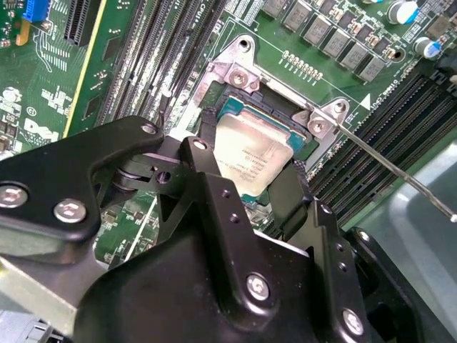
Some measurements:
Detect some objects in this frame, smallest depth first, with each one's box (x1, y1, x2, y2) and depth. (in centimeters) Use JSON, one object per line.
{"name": "silver blue capacitor", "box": [387, 0, 419, 24], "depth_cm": 11.1}
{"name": "black RAM slot", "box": [64, 0, 101, 47], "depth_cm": 11.7}
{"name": "silver blue capacitor", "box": [413, 36, 441, 59], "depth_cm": 11.7}
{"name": "black RAM slot", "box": [98, 0, 159, 124], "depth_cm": 12.3}
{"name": "black RAM slot", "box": [134, 1, 199, 117], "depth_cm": 12.7}
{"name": "black RAM slot", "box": [129, 4, 189, 115], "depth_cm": 12.7}
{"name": "black RAM slot", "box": [140, 0, 214, 125], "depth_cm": 13.0}
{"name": "green expansion card", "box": [0, 0, 457, 267], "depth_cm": 13.3}
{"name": "black RAM slot", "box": [172, 0, 227, 96], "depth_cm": 13.7}
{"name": "black RAM slot", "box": [114, 0, 173, 119], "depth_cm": 14.3}

